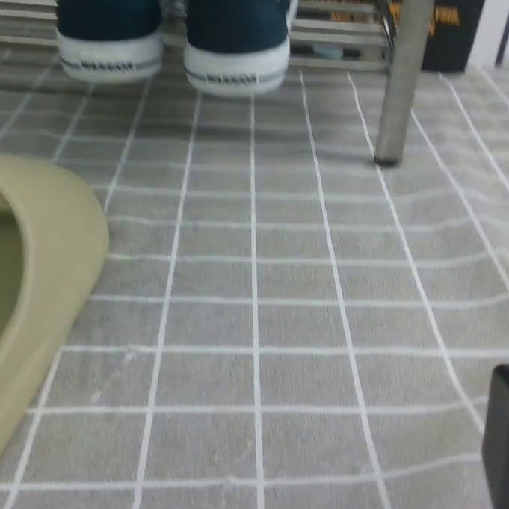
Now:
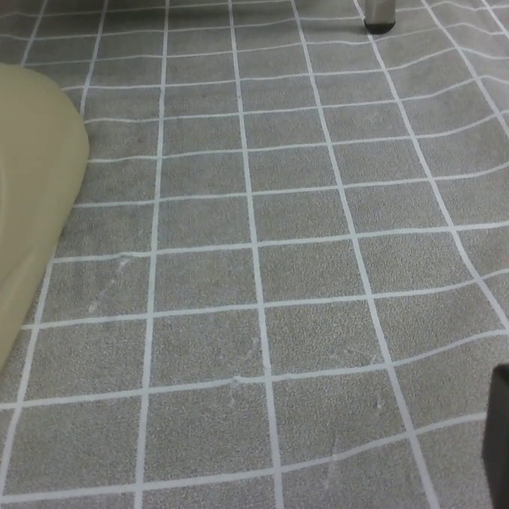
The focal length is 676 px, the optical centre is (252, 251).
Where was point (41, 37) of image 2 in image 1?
[75, 137]
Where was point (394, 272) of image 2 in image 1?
[387, 388]
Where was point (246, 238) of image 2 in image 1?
[248, 343]
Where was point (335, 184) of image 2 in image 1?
[337, 300]
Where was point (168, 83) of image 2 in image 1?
[188, 191]
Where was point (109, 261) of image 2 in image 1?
[116, 353]
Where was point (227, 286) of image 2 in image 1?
[227, 387]
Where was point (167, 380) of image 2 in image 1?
[162, 475]
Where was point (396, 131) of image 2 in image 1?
[396, 257]
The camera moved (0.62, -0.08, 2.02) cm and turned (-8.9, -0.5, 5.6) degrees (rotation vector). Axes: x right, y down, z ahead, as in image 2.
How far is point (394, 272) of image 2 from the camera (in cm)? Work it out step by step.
Same point in image 1: (387, 388)
Lens distortion: small
Without the rotation = (387, 388) rotated by (8.9, 0.5, -5.6) degrees = (398, 268)
Shift in x = 398 - 394 = 4 px, too small to triangulate
Depth by eye ≈ 31.0 cm
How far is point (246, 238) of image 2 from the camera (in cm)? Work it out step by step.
Same point in image 1: (248, 343)
Lens distortion: small
Without the rotation = (248, 343) rotated by (8.9, 0.5, -5.6) degrees = (258, 237)
Shift in x = 258 - 246 = 12 px
Pixels from centre = 258 - 252 = 6 px
Depth = (focal length * move right - pixels from centre * move ahead) / shift = (676 * 0.62 - 6 * 2.02) / 12 = (419.12 - 12.12) / 12 = 407 / 12 = 33.9 cm
